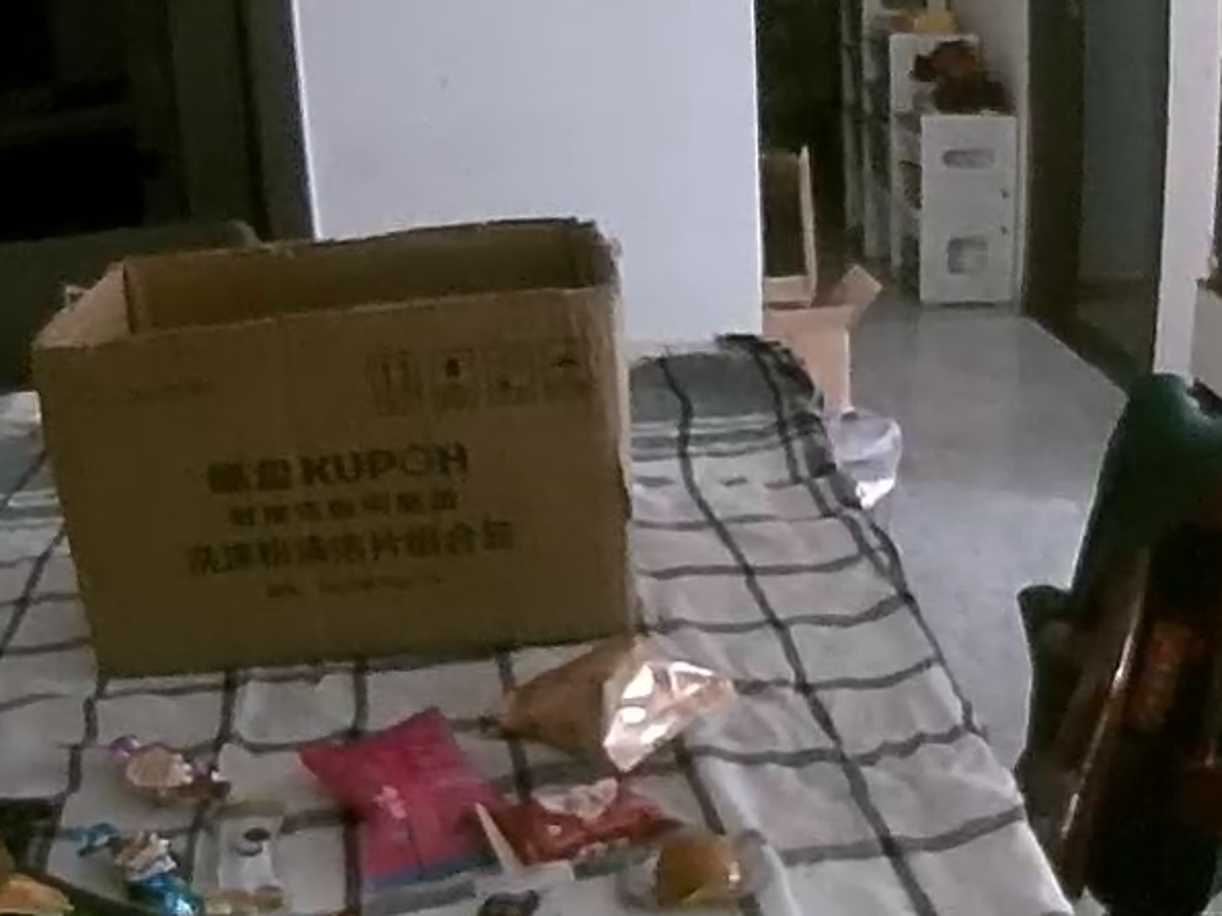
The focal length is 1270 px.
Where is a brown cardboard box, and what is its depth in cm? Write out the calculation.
Position in the image: (311, 452)
Edges: (56, 478), (625, 423)
Size in pixels = √((625 − 56)² + (478 − 423)²) = 572 px
Physical size ≈ 22.6 cm
Distance from the camera = focal length × physical size / size in pixels = 1270 × 22.6 / 572 = 50.2 cm
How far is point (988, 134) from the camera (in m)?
3.497
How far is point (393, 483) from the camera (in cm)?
48.4
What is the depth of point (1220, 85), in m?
2.277
